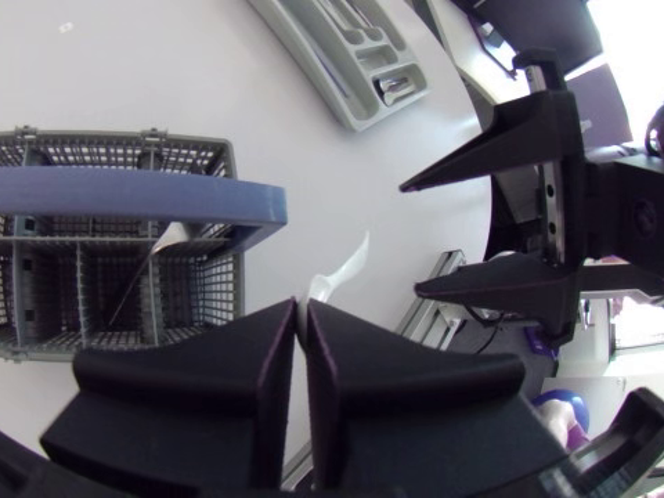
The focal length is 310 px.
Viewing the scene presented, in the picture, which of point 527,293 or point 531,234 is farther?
point 531,234

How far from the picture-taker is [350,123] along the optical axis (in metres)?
0.401

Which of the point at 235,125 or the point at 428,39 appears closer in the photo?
the point at 235,125

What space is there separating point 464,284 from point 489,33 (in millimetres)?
1511

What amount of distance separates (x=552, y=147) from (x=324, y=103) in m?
0.377

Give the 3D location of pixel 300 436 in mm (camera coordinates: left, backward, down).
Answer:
(32, -336, 231)

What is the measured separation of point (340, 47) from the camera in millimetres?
413

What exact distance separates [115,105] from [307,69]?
269 millimetres

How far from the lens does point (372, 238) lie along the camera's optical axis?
1.436 ft

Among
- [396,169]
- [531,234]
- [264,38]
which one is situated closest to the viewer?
[264,38]

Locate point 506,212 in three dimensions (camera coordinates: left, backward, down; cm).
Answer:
(-141.5, -223.4, -26.6)

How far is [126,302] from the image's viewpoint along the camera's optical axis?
0.819 ft

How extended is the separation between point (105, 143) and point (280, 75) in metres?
0.293

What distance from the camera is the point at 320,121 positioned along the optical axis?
41.5 cm

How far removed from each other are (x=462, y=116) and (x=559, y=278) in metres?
0.680

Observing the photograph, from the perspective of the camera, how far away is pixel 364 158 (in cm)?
45.3

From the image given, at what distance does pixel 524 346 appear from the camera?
233.6 cm

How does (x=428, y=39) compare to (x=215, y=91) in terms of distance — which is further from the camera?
(x=428, y=39)

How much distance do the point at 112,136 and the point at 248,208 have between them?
0.450ft

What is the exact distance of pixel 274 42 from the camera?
0.390 m

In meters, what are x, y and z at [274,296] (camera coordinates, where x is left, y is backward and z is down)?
(0.063, -0.344, 0.054)

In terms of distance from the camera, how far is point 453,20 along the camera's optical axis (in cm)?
85.9

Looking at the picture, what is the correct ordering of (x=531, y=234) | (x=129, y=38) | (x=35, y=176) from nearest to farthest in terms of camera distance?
1. (x=35, y=176)
2. (x=129, y=38)
3. (x=531, y=234)
